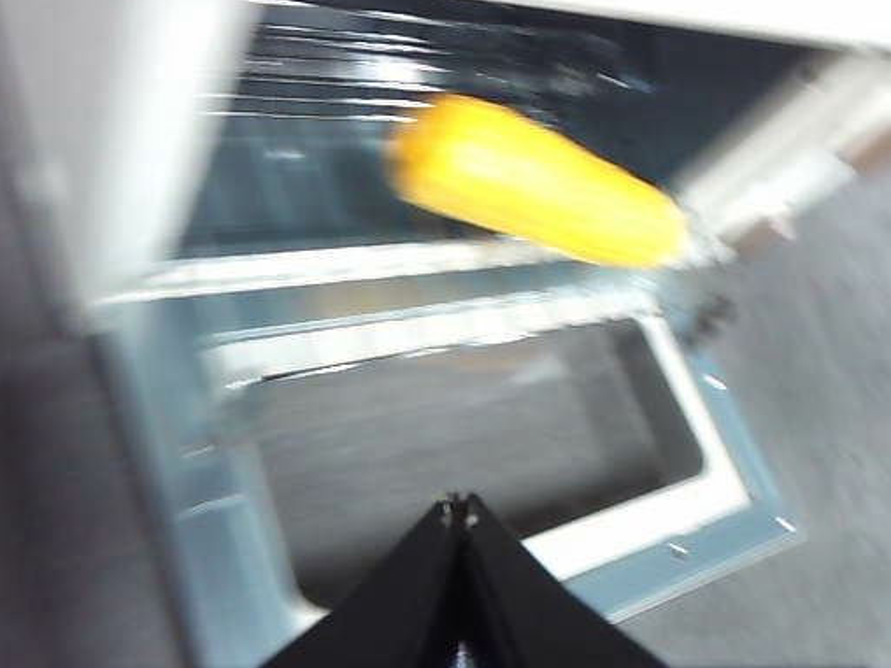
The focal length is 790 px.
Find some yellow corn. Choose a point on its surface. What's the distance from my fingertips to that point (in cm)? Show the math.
Where the fingertips would meet: at (465, 551), depth ~ 12.3 cm
Yellow corn: at (474, 162), depth ~ 28.3 cm
Ahead = object depth - fingertip depth = 28.3 - 12.3 = 16.0 cm
Right of the fingertips ~ 0.5 cm
Down from the fingertips ~ -10.0 cm
Total distance = sqrt(ahead**2 + right**2 + down**2) = sqrt(16.0**2 + 0.5**2 + (-10.0)**2) = 18.9 cm
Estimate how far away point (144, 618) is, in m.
0.276
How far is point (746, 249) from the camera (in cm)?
43.4
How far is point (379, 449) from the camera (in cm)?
34.8
